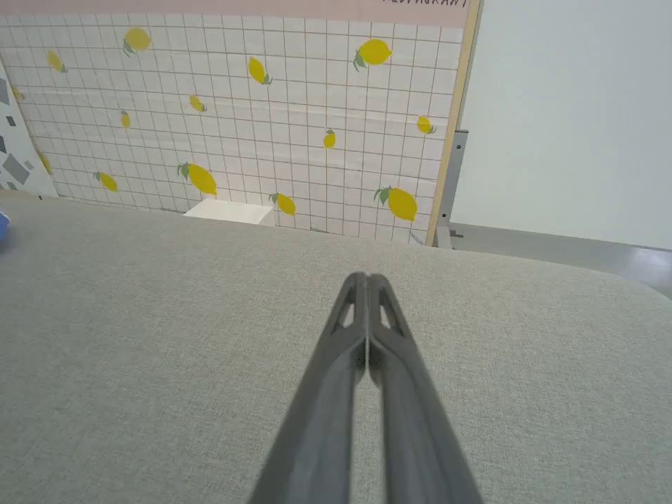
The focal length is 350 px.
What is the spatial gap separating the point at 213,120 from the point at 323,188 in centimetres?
33.7

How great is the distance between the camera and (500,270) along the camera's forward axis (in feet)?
1.339

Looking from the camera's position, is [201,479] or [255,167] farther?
[255,167]

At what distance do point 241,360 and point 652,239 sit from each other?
4.089 feet

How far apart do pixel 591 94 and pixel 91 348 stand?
1.103 meters

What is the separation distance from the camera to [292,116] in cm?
86.6

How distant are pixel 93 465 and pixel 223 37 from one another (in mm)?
868

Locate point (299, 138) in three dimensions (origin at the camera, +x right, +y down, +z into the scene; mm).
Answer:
(-92, -292, 891)

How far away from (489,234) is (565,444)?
1014mm

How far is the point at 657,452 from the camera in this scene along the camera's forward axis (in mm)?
223

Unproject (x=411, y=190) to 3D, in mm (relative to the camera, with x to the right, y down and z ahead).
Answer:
(200, -159, 891)

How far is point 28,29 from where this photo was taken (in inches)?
35.33

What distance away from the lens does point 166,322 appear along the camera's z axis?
311mm

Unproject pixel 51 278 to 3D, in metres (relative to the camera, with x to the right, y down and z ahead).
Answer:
(-0.289, 0.027, 0.360)

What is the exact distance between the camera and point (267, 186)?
0.986 metres

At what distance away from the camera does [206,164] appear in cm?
99.3

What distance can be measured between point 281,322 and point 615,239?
1.138 meters

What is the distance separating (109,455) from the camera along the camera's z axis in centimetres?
22.0

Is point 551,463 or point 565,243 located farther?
point 565,243

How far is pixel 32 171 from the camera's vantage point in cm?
116.4

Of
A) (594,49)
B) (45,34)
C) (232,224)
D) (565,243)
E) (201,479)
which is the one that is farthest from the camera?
(565,243)

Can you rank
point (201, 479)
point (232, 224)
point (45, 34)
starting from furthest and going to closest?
point (45, 34)
point (232, 224)
point (201, 479)
